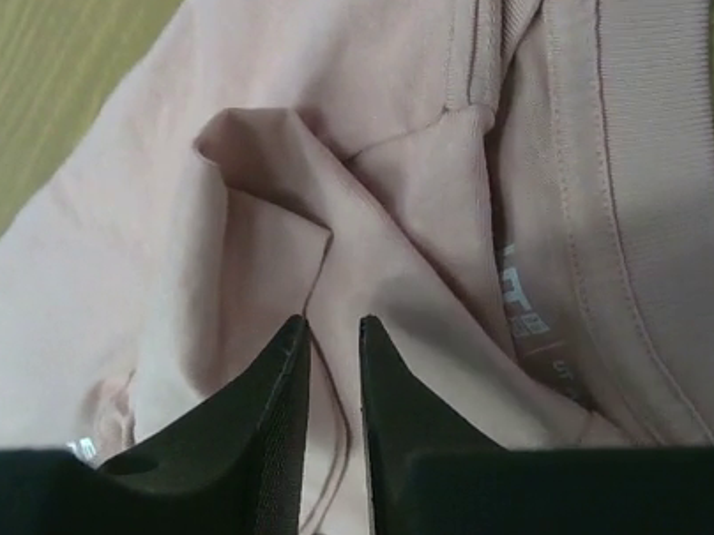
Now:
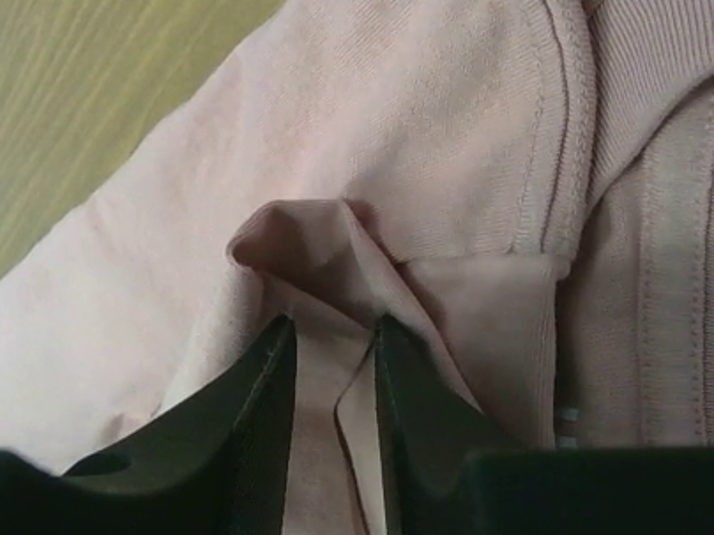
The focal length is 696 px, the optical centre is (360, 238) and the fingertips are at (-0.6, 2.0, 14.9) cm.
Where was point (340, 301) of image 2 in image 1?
[297, 204]
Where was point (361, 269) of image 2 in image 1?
[314, 171]
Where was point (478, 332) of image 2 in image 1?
[422, 198]
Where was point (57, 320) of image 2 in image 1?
[25, 311]
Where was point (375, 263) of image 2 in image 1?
[326, 164]
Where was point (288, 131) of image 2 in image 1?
[242, 60]
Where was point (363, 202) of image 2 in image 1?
[313, 107]
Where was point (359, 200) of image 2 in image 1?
[309, 106]
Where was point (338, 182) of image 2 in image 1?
[290, 93]
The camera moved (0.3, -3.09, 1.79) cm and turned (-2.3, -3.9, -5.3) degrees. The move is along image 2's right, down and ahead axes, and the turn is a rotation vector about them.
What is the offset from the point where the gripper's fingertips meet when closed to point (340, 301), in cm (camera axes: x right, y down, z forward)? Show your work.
Match in image 1: (297, 204)
Lens distortion: small
Corrected for the turn = (297, 204) rotated by (2.3, 3.9, 5.3) degrees = (349, 173)
Shift in y = 173 - 301 = -128 px
Pixels from centre = 173 - 238 = -65 px
Depth = (focal length × move down - pixels from centre × move ahead) / shift = (696 × (-3.09) - (-65) × 1.79) / (-128) = (-2150.64 - (-116.35)) / (-128) = -2034.29 / (-128) = 15.9 cm
Right of the camera = (x - centre x) × depth / focal length = (340 - 360) × 15.9 / 696 = -0.5 cm
Down from the camera = (y - centre y) × depth / focal length = (301 - 238) × 15.9 / 696 = 1.4 cm
Offset = (right, down, depth) - fingertips = (-0.5, 1.4, 15.9) - (-0.6, 2.0, 14.9) = (0.1, -0.6, 1.0) cm
Would the fingertips close on that exact spot? maybe
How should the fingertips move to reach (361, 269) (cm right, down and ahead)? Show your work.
Match in image 1: (314, 171)
Lens distortion: small
Corrected for the turn = (314, 171) rotated by (2.3, 3.9, 5.3) degrees = (369, 141)
Shift in y = 141 - 269 = -128 px
Pixels from centre = 141 - 238 = -97 px
Depth = (focal length × move down - pixels from centre × move ahead) / shift = (696 × (-3.09) - (-97) × 1.79) / (-128) = (-2150.64 - (-173.63)) / (-128) = -1977.01 / (-128) = 15.4 cm
Right of the camera = (x - centre x) × depth / focal length = (361 - 360) × 15.4 / 696 = 0.0 cm
Down from the camera = (y - centre y) × depth / focal length = (269 - 238) × 15.4 / 696 = 0.7 cm
Offset = (right, down, depth) - fingertips = (0.0, 0.7, 15.4) - (-0.6, 2.0, 14.9) = (0.6, -1.3, 0.5) cm
Would the fingertips close on that exact spot? maybe
